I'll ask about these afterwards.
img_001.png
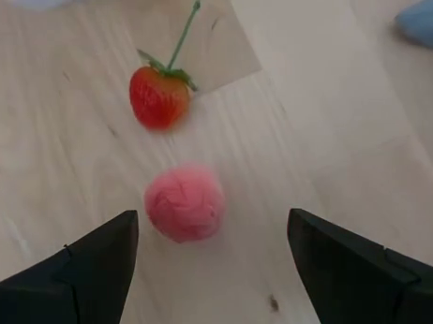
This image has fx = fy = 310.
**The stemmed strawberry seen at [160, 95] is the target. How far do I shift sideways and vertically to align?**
0.02 m to the left and 0.04 m up

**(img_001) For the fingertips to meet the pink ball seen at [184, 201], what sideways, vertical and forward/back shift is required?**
0.01 m to the left, 0.01 m up and 0.00 m back

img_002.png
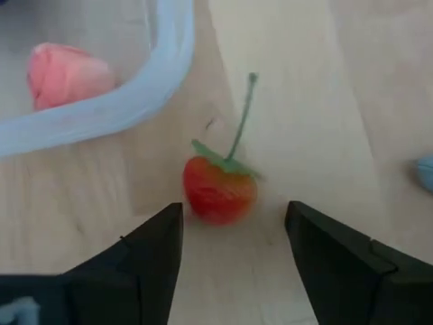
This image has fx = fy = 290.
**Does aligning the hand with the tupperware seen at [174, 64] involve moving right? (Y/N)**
N

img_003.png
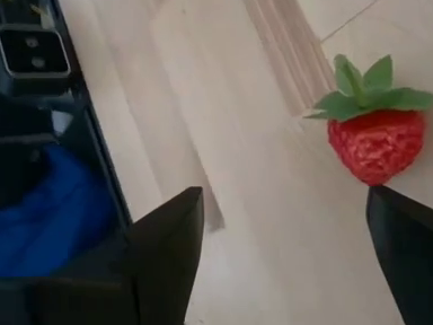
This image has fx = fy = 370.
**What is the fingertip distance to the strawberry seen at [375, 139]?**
about 0.03 m

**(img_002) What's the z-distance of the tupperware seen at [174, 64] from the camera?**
about 0.11 m

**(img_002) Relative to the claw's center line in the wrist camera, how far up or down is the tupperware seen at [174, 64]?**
0.05 m up

